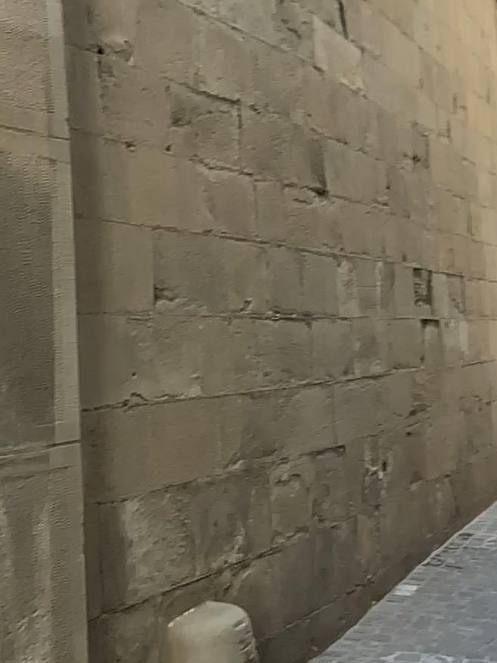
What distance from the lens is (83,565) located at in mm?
3766

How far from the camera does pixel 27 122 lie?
3.47 meters

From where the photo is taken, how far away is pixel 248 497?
478cm

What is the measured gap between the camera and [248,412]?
15.8 ft

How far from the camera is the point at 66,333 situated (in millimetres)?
3566

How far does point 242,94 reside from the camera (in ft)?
16.0

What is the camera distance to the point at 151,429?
4.17m
